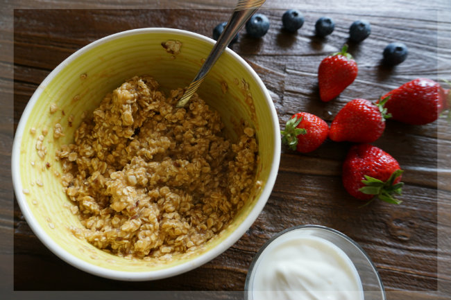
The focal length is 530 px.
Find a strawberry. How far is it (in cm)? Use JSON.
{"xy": [359, 122], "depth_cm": 35.9}
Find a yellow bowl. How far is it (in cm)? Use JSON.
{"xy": [89, 93], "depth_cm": 34.0}
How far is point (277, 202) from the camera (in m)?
0.360
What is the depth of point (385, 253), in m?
0.357
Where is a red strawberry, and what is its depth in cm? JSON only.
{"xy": [417, 102], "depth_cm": 37.1}
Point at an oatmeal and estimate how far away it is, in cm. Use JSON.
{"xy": [155, 173], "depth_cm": 33.1}
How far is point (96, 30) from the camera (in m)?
0.390
